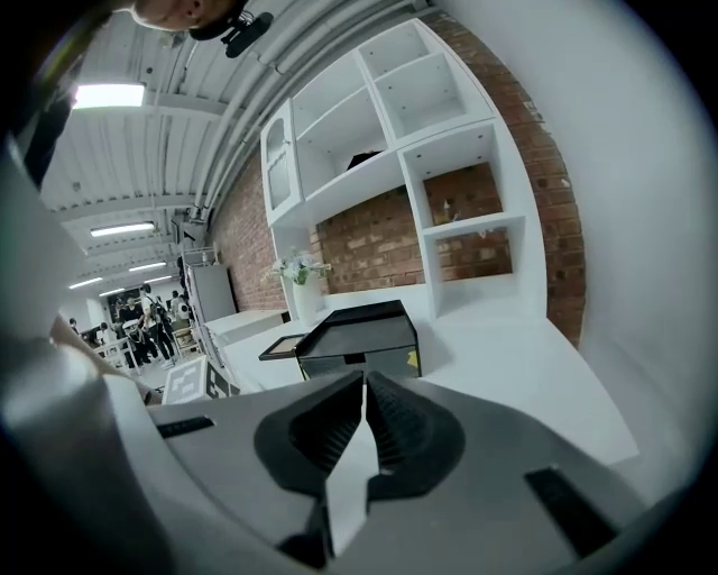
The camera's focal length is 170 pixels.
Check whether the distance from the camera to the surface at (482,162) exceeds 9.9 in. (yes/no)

Yes

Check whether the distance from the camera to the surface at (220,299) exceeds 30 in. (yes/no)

Yes

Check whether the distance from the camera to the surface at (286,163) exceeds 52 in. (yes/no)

No

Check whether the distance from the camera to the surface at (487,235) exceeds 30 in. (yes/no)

No

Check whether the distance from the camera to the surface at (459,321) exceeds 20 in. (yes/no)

No

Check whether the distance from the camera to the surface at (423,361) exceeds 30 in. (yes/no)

No

